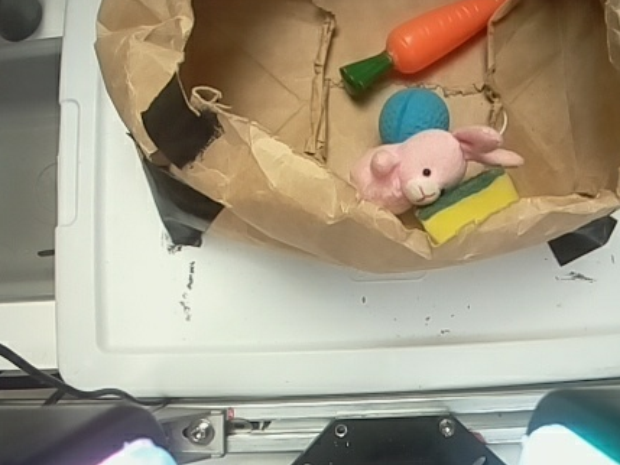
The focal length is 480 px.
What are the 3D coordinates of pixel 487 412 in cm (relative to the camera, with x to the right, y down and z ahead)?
(10.6, 10.8, 27.3)

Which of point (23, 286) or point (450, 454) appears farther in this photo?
point (23, 286)

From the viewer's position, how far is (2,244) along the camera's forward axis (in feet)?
1.100

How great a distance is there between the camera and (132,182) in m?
0.312

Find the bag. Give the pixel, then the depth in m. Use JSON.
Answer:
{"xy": [268, 202], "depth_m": 0.177}

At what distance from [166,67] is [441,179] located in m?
0.141

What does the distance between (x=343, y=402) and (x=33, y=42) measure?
13.01 inches

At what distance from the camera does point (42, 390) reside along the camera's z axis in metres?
0.302

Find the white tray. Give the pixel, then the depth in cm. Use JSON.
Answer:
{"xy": [370, 319], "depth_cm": 28.6}

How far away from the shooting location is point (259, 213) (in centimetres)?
18.5

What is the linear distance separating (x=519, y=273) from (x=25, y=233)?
13.14 inches

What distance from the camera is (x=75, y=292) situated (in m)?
0.303

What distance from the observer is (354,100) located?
1.002ft

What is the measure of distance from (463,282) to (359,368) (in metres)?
0.082

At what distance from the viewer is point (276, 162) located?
0.173 metres

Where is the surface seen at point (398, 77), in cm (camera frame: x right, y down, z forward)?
(5.6, -9.9, 30.6)

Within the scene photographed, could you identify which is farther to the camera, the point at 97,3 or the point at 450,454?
the point at 97,3

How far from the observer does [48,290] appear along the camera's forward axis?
319mm
